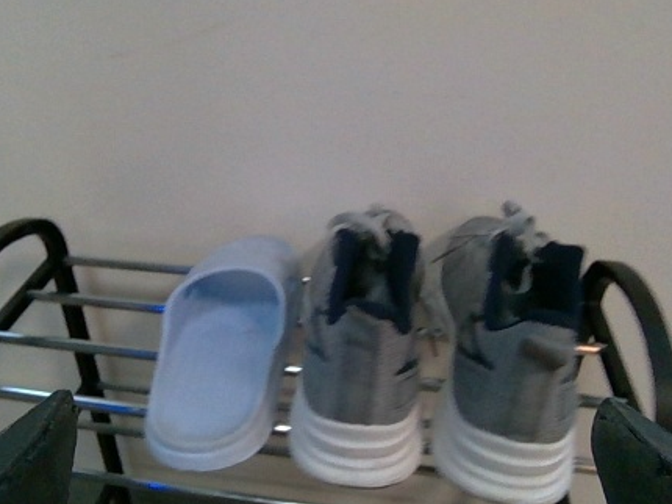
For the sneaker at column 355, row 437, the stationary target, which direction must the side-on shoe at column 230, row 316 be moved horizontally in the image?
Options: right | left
right
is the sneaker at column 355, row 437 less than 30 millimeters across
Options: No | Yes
No
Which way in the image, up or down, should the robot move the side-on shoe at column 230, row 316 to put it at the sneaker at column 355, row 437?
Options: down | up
down
